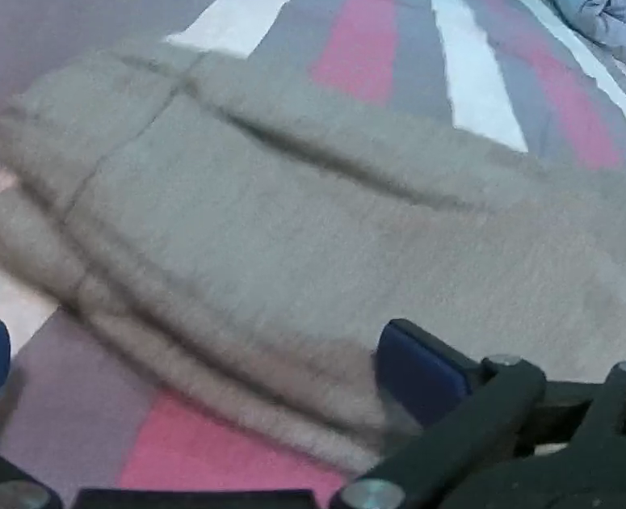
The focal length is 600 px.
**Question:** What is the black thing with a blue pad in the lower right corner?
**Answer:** Part of a robotic gripper

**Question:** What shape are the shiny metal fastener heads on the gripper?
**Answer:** Round

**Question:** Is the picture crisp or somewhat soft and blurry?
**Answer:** Somewhat soft and blurry

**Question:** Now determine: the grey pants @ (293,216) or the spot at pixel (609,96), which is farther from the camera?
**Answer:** The spot at pixel (609,96).

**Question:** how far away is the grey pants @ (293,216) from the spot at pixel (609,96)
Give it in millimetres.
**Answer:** About 535mm.

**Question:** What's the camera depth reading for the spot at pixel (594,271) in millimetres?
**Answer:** About 272mm.

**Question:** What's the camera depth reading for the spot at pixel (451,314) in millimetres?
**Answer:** About 216mm.

